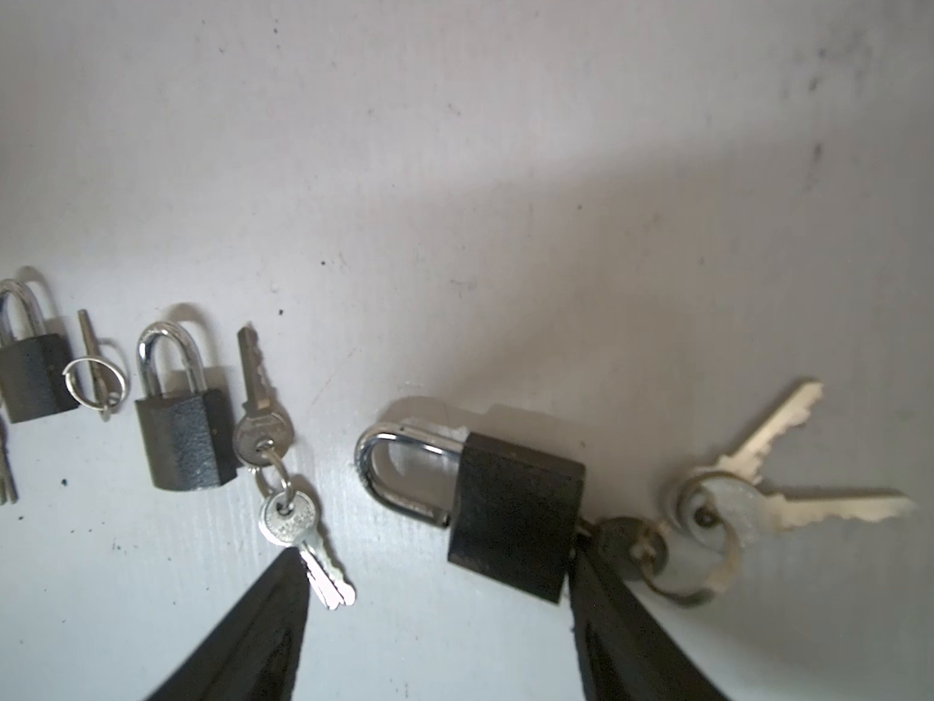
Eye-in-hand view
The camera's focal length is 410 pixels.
Suppose a robot must pull the shackle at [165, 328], not push it, so it ends up further off-centre in the image. Which side of the shackle should the gripper hold, left or right? Format: JSON
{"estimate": "left"}

For a narrow frame that holds only half the photo, right or left, which half should go in so the mid-size padlock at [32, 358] is excluded? Format: JSON
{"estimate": "right"}

